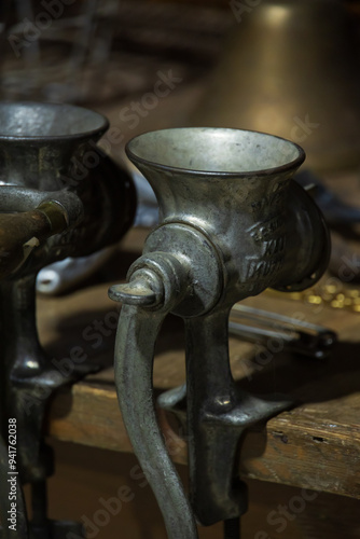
### The surface at [296, 454] from the funnel-shaped metal hopper at pixel [226, 192], distance? Report lengths in cm. Tell me briefly.
Around 16.2 cm.

### Which has the larger depth value, the funnel-shaped metal hopper at pixel [226, 192] or the metal tool at pixel [281, 331]? Tell me briefly.
The metal tool sits farther back.

### distance from camera to the surface at [84, 406]? Report lengths in cm. Tell me briefly.
85.8 cm or so.

### In this picture, how far from the camera is the surface at [78, 422]? Report lengths in cm. Tell me briefly.
The camera is 86.2 cm from the surface at [78, 422].

### Find the depth of the surface at [296, 454]. Report lengths in cm. Tell me briefly.
That's 80.7 cm.

### Next, the distance between the surface at [84, 406] and the metal tool at pixel [281, 331]. Report lengths in cm. Tell me briefly.
Estimated: 14.3 cm.

### how far is it the surface at [168, 413] to the surface at [78, 422]
Report lengths in cm. Tell me briefly.
approx 6.3 cm

### What's the distance to the surface at [168, 413] from the camera position? Report lengths in cm. Tell me briefly.
It's 83.0 cm away.

